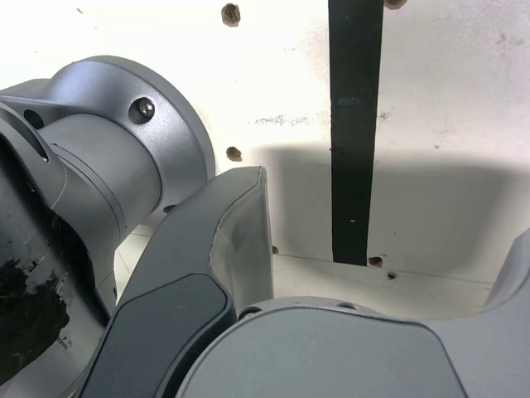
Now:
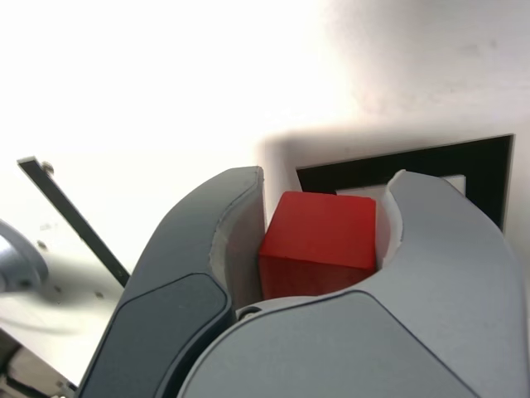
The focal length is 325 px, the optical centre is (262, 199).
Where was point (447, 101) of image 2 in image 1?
out of view
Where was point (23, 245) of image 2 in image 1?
[206, 147]
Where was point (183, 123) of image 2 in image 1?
out of view
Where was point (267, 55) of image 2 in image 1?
out of view
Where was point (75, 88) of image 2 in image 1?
out of view
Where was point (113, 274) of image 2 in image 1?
[334, 220]
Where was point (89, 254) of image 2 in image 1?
[320, 181]
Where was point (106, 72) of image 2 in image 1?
out of view
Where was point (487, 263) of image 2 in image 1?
out of view
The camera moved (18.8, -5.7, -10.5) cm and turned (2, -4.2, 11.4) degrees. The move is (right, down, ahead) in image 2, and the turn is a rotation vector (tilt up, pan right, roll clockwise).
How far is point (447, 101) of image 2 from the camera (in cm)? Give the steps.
Same point in image 1: out of view, so can't triangulate
Depth ≈ 13.6 cm
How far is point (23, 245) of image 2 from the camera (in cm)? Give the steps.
Same point in image 1: (206, 147)
Lens distortion: small
Without the rotation = (206, 147) rotated by (-2, 4.2, -11.4) degrees = (222, 169)
Parallax in x = 222 - 23 = 199 px
Pixels from centre = 222 - 262 = -40 px
Depth = (focal length * move right - pixels from centre * move ahead) / parallax = (325 * 18.8 - (-40) * (-10.5)) / 199 = (6110 - 420) / 199 = 5690 / 199 = 28.6 cm
